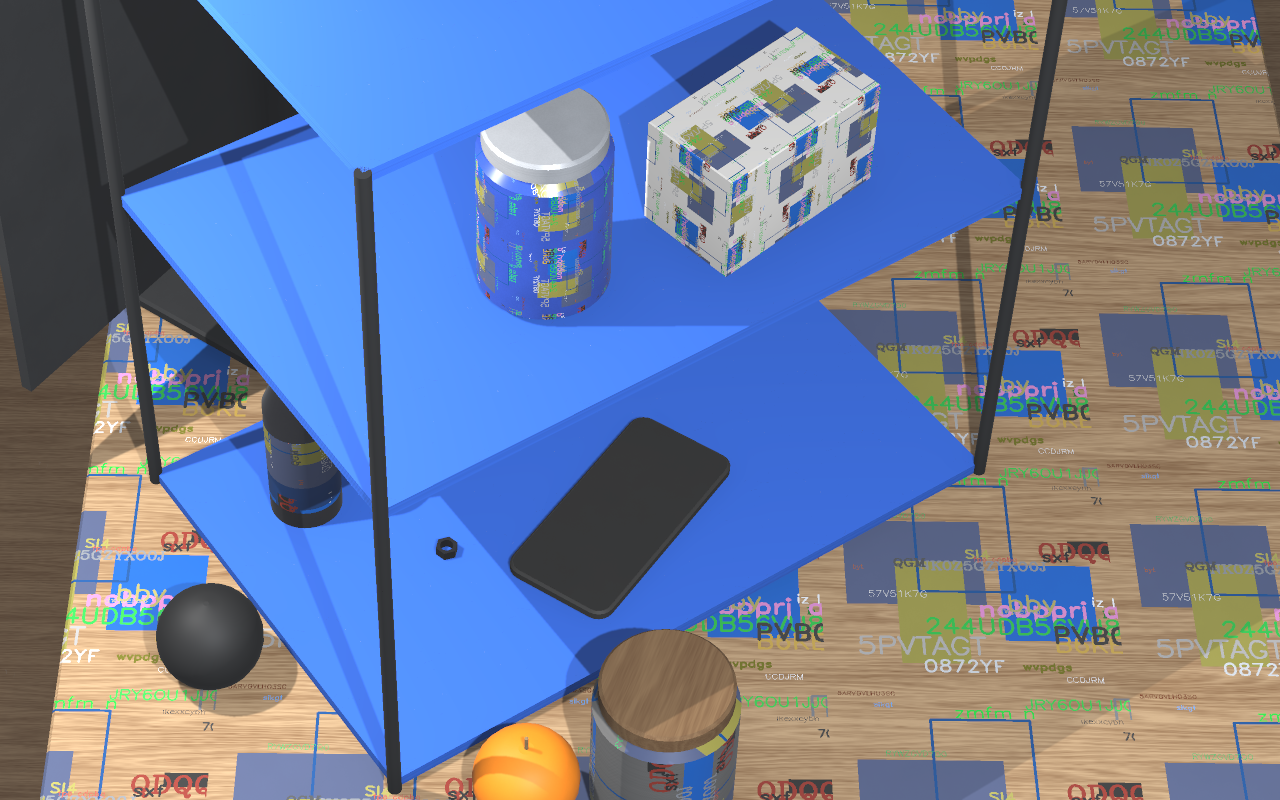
[request] Is the jar at pixel (664,720) or the spot at (906,267) the nearer one?
[reply] The jar at pixel (664,720)
[request] Where along the depth axis is the box at pixel (760,150), counting from the camera? A rough figure will do.
[reply] Roughly 6 feet
[request] Estimate the true distance between the ball at pixel (209,636) and the jar at pixel (664,720). A rough figure will do.
[reply] Roughly 1 foot
[request] Range to the ball at pixel (209,636)? A rough figure will do.
[reply] Roughly 6 feet
[request] What's the depth of the spot at (141,355) in this frame? A rough figure will do.
[reply] Roughly 6 feet
